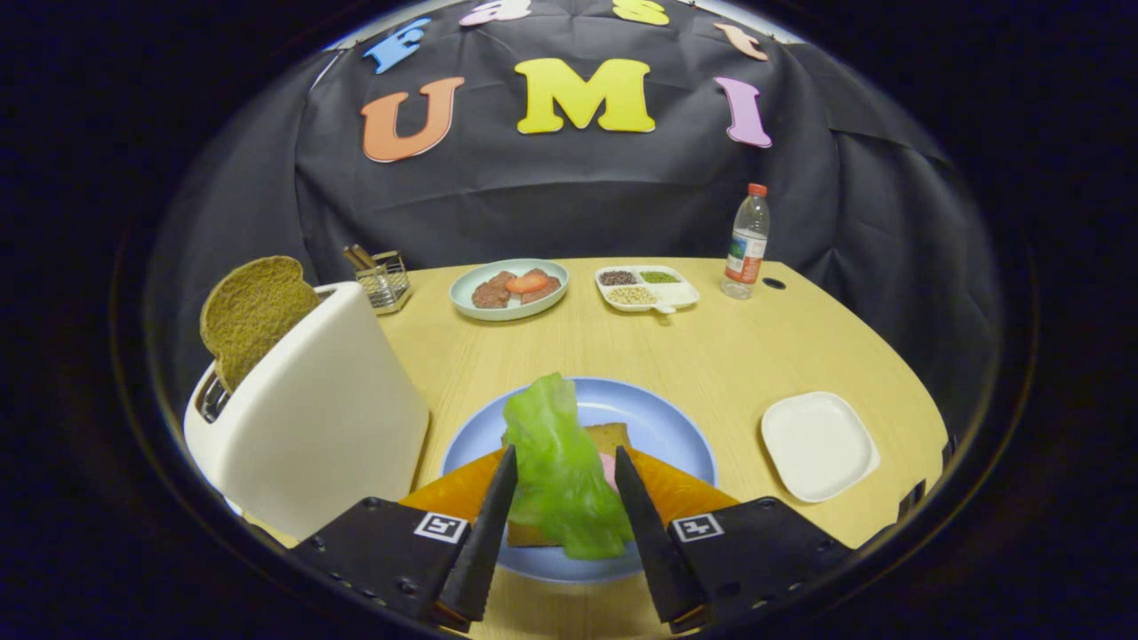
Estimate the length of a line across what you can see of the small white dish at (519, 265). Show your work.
Actual span ≈ 20.9 cm
Opposite edges: (451, 298), (568, 280)
Apparent span = √((568 − 451)² + (298 − 280)²) = 118 px
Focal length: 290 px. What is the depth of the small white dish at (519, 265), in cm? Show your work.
Distance from the camera = focal length × actual span / apparent span = 290 × 20.9 / 118 = 51.4 cm
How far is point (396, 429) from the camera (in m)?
0.181
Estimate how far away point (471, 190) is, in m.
0.629
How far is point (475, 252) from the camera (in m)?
0.724
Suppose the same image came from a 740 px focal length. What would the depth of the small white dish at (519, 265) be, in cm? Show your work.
Distance from the camera = focal length × actual span / apparent span = 740 × 20.9 / 118 = 131.1 cm
